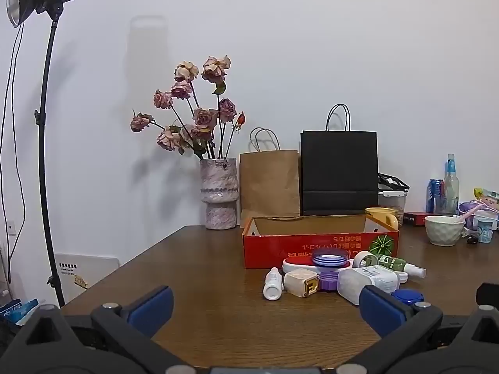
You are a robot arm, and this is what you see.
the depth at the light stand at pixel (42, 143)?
roughly 29.6 inches

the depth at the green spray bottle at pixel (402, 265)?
roughly 19.9 inches

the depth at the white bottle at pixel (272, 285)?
roughly 17.6 inches

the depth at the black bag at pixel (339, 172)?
roughly 36.7 inches

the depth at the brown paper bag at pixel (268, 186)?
roughly 39.4 inches

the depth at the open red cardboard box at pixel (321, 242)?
roughly 23.1 inches

